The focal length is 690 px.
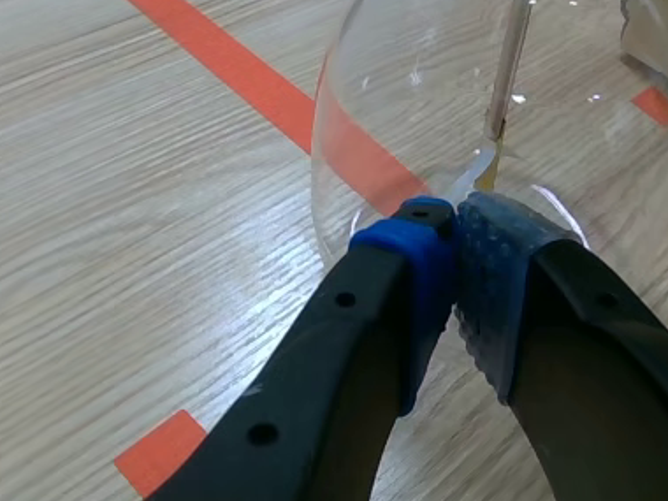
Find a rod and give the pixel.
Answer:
(519, 27)

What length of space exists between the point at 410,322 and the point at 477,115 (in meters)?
0.044

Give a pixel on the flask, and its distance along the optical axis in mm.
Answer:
(503, 97), 132 mm

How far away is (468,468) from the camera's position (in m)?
0.169

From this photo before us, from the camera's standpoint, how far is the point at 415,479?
16.8cm

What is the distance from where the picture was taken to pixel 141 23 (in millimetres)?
301

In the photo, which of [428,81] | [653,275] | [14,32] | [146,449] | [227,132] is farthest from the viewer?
[14,32]

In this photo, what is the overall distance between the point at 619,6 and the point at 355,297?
0.083 m

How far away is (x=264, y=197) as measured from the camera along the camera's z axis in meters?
0.230

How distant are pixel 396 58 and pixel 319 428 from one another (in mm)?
83

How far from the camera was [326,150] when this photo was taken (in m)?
0.156

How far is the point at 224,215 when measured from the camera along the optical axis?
0.740 ft

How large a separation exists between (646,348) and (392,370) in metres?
0.042

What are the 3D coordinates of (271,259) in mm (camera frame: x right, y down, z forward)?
(-18, 2, 213)

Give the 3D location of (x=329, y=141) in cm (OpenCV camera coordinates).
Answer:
(-0.1, -2.4, 15.3)

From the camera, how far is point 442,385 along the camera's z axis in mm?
183

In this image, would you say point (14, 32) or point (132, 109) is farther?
point (14, 32)

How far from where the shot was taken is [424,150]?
0.137 meters

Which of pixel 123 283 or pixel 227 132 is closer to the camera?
pixel 123 283
